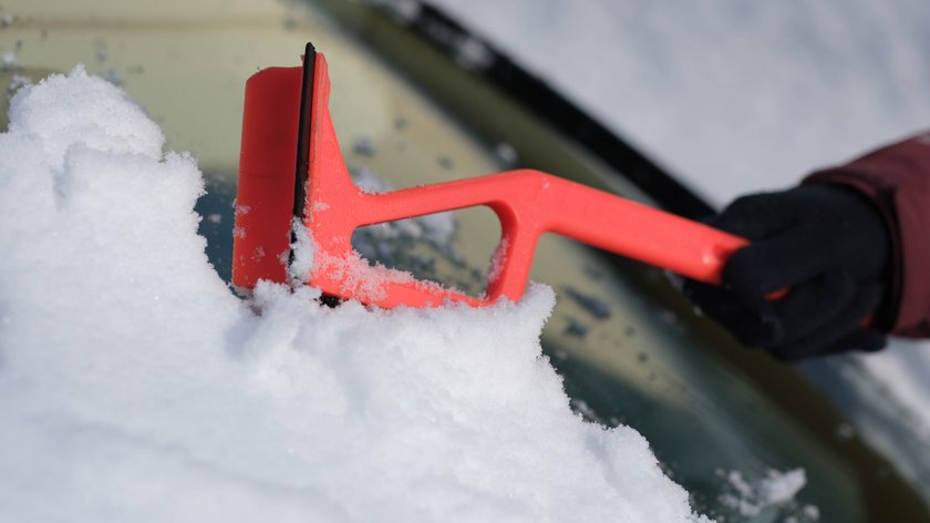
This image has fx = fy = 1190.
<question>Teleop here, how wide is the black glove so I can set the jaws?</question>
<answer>9.9 centimetres.</answer>
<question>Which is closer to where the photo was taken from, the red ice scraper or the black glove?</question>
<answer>The red ice scraper.</answer>
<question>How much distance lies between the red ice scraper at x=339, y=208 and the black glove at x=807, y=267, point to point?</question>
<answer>30.6 centimetres.</answer>
